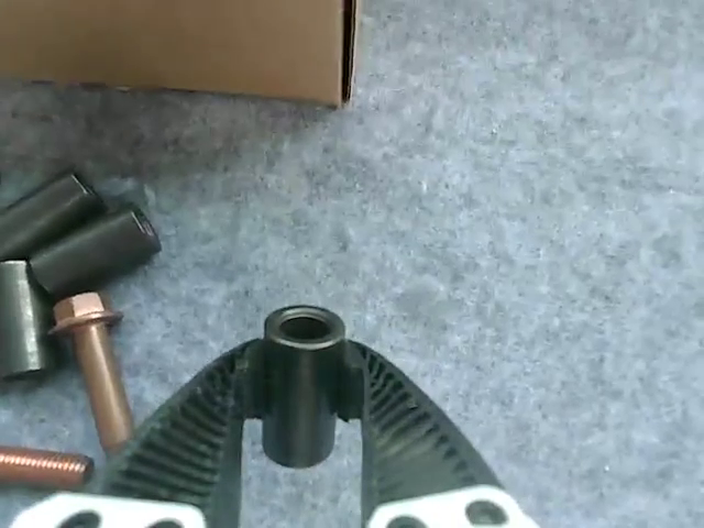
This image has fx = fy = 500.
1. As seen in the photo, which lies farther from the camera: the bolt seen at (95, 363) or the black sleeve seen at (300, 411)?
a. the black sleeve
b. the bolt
b. the bolt
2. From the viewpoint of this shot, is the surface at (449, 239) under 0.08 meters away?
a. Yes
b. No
b. No
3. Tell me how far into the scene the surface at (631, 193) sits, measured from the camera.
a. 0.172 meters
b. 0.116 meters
a. 0.172 meters
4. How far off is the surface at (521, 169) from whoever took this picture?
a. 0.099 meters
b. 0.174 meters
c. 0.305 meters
b. 0.174 meters
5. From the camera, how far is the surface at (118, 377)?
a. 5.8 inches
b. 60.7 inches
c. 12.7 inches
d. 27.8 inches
a. 5.8 inches
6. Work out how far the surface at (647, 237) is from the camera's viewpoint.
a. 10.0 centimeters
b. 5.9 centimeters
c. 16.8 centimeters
c. 16.8 centimeters
